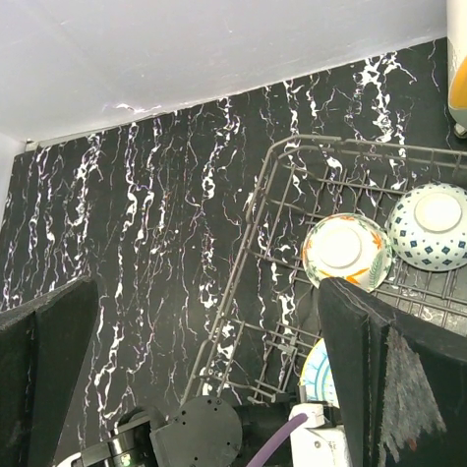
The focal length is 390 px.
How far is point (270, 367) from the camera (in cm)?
55.9
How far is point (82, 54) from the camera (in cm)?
67.1
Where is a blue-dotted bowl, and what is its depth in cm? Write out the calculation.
Location: (437, 226)
Edges: (422, 185), (451, 268)
Span in pixels = √((451 − 422)² + (268 − 185)²) = 88 px
True span ≈ 10.8 cm
Distance = focal length × true span ÷ span in pixels = 390 × 10.8 ÷ 88 = 47.9 cm
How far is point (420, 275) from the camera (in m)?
0.505
